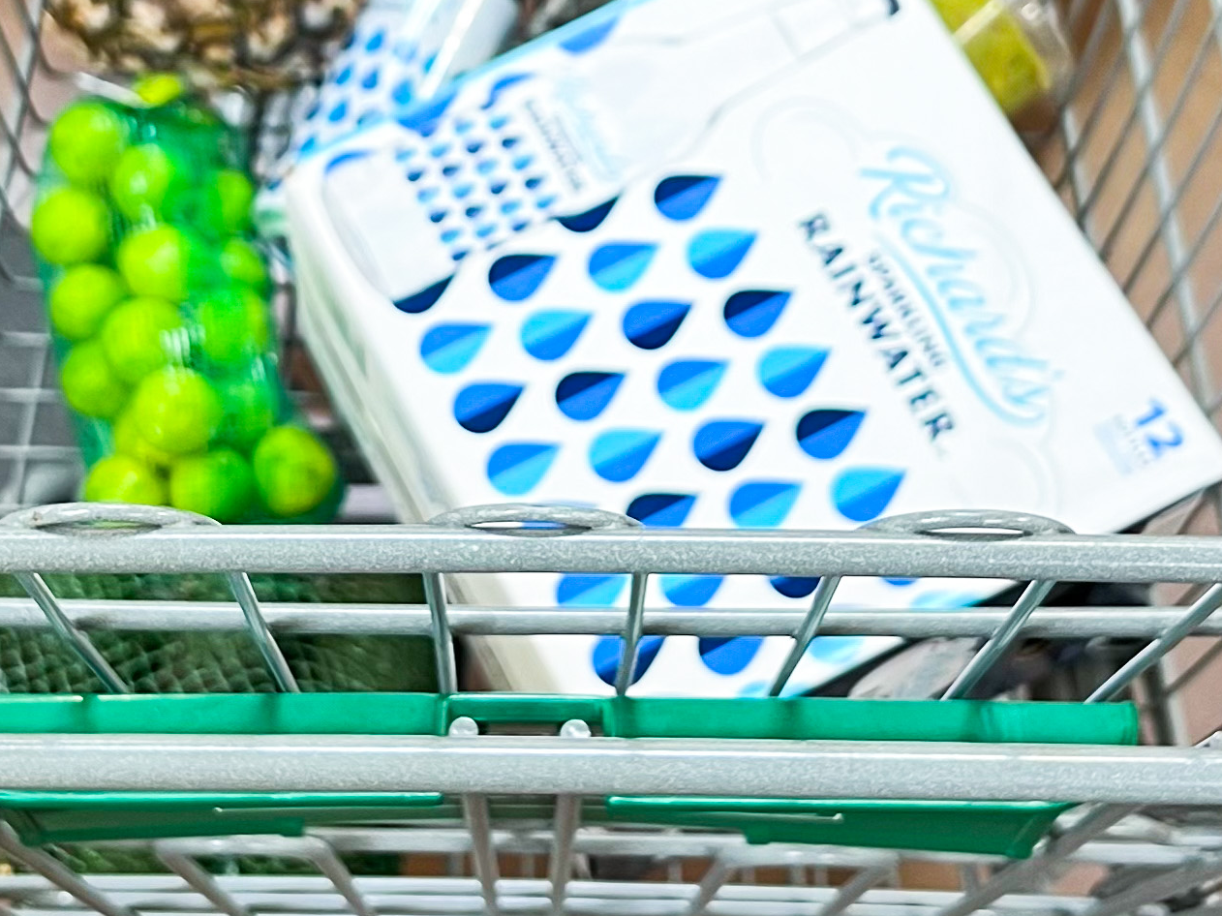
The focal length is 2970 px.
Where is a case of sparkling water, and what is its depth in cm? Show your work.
Location: (730, 296)
Edges: (290, 243), (1161, 357)
Size in pixels = √((1161 − 290)² + (357 − 243)²) = 878 px
True size ≈ 27.2 cm
Distance = focal length × true size / size in pixels = 2970 × 27.2 / 878 = 92.0 cm
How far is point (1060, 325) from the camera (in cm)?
91.5
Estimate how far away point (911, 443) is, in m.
0.897
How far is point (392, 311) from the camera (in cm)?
92.2
